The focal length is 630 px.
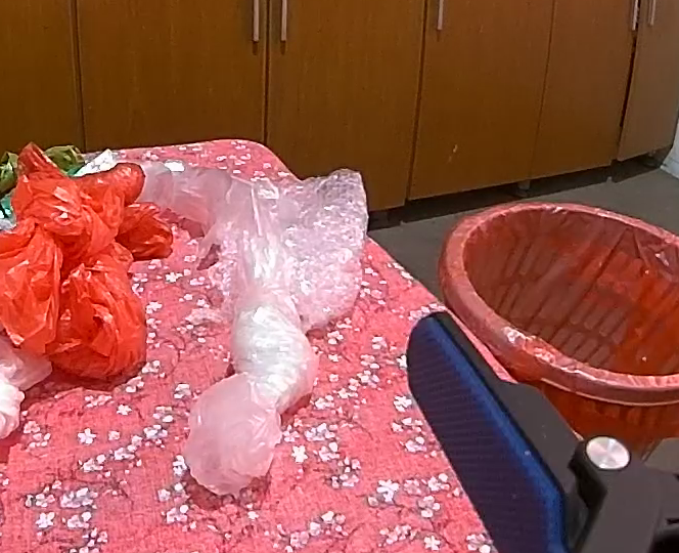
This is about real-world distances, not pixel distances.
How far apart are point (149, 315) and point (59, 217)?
11.4 cm

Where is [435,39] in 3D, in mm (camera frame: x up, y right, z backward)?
(517, 237, -1359)

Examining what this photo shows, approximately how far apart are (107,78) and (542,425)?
1.16m

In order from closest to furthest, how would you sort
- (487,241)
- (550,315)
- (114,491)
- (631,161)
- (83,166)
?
1. (114,491)
2. (83,166)
3. (487,241)
4. (550,315)
5. (631,161)

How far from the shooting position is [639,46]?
5.513ft

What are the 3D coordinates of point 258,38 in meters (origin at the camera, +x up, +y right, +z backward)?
(0.466, -0.150, -1.173)

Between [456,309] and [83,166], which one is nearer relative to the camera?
[456,309]

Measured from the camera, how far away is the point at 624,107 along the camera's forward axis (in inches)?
69.94

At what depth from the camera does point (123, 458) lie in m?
0.31

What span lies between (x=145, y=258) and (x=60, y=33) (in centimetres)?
76.0

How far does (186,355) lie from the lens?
38.5cm

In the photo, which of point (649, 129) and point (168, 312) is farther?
point (649, 129)

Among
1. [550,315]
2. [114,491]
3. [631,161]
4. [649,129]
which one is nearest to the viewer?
[114,491]

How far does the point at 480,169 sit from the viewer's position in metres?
1.63

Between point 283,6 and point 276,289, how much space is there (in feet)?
3.13

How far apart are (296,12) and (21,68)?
55.3 centimetres

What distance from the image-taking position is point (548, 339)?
0.67 metres

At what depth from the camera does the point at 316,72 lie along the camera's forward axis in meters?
1.27

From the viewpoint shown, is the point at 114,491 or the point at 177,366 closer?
the point at 114,491

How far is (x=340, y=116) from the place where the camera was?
1.35 metres

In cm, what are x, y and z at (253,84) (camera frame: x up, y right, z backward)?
(38.5, -16.9, -122.2)

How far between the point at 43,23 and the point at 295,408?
949 mm

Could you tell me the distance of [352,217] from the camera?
481 mm
